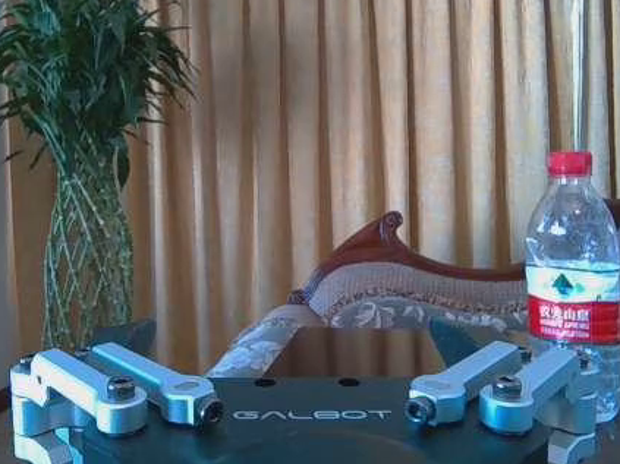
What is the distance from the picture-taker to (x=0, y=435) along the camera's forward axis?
2.292m

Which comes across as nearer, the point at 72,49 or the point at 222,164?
the point at 72,49

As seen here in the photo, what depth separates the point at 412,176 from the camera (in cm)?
239.8

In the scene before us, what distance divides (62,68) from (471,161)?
155.6cm

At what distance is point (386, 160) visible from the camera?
240.6 centimetres

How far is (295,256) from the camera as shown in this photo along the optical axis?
8.191 feet

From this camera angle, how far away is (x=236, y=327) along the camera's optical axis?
2.526m

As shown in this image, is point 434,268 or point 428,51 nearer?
point 434,268

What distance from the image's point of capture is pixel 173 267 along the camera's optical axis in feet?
8.364

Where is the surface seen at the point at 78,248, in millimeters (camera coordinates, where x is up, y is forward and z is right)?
(-53, 1844, -758)

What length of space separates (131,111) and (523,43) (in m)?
1.519

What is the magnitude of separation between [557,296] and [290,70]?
6.917 ft

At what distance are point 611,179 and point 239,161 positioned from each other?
1.472 meters

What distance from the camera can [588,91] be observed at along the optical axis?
2.246m

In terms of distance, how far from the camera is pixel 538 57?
7.370 feet

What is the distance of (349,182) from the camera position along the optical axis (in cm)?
241.9

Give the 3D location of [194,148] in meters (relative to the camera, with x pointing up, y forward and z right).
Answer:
(0.368, 2.493, -0.510)

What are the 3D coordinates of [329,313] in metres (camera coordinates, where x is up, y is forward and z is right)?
(-0.234, 1.689, 0.052)

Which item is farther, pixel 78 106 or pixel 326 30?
pixel 326 30

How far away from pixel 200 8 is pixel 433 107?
42.87 inches

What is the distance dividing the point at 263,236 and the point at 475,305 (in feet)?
3.554
